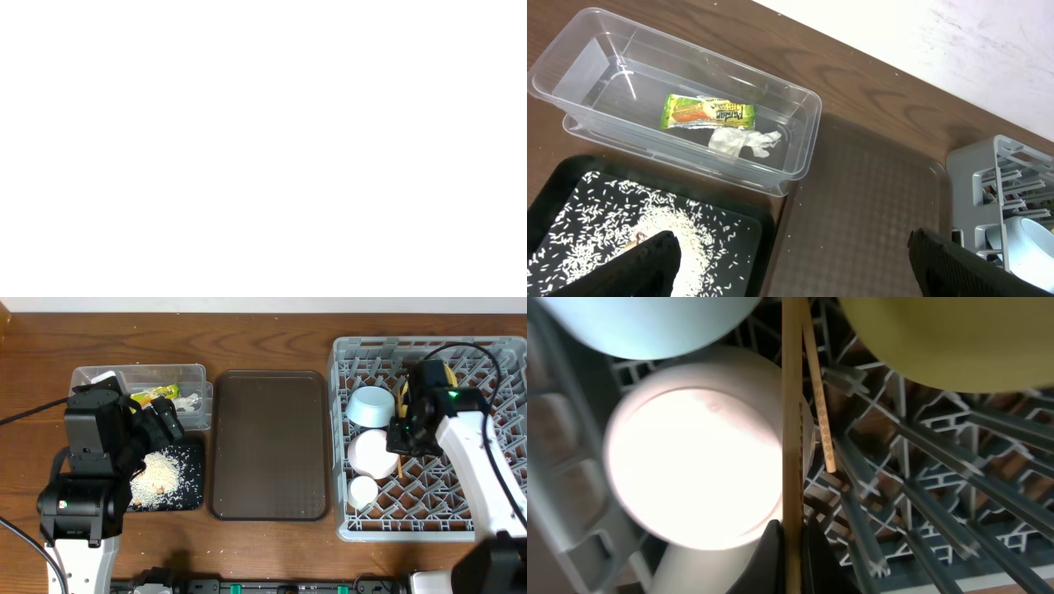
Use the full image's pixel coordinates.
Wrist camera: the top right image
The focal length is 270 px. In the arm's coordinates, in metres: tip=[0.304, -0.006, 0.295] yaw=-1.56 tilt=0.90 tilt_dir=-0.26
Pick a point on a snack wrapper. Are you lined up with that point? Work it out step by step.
Snack wrapper: pixel (704, 113)
Where the gripper would land if it went straight down: (721, 256)
Gap right in the picture ≈ -0.048 m
Gap up in the picture ≈ 0.202 m
Picture right, in the arm's axes = (cos(yaw), sin(yaw)) = (cos(-1.56), sin(-1.56)) = (0.011, -1.000)
Picture up, in the arm's axes = (-sin(yaw), cos(yaw)) = (1.000, 0.011)
Move = gap right × picture right + gap up × picture up = -0.048 × (0.011, -1.000) + 0.202 × (1.000, 0.011) = (0.201, 0.050) m
New position = tip + move = (0.304, -0.006) + (0.201, 0.050) = (0.505, 0.044) m
Length of the move = √(0.201² + 0.050²) = 0.207 m
Lined up (within 0.02 m)? 0.207 ≥ 0.02, so no
